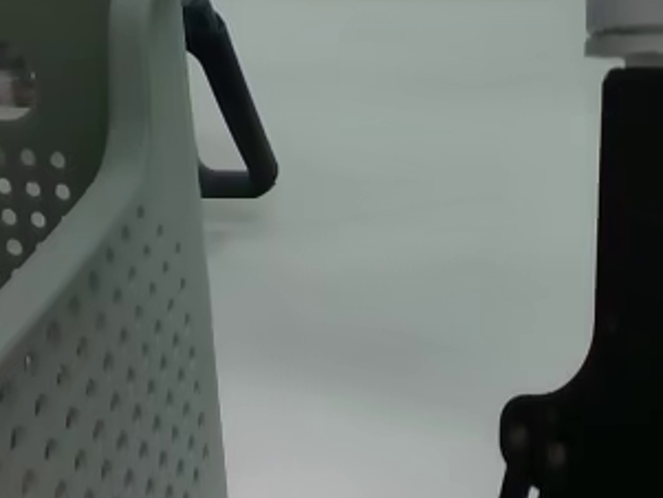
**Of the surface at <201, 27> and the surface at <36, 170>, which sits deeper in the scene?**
The surface at <201, 27>

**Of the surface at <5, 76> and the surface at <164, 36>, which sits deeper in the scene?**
The surface at <5, 76>

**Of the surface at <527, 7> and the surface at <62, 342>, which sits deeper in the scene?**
The surface at <527, 7>

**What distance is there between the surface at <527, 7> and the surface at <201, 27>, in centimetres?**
34.8 cm

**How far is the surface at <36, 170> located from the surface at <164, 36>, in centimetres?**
11.0 cm

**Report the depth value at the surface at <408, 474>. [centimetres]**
43.7 cm

